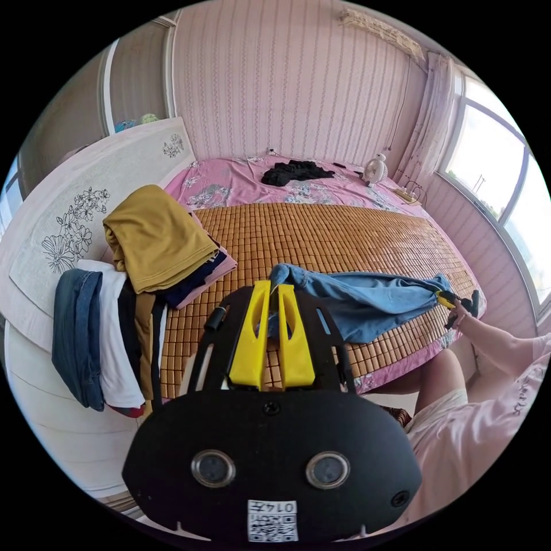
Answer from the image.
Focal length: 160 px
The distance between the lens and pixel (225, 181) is 113.7 cm.
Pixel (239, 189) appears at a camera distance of 105.4 cm.
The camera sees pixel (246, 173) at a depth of 123.8 cm.
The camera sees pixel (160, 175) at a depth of 92.3 cm.
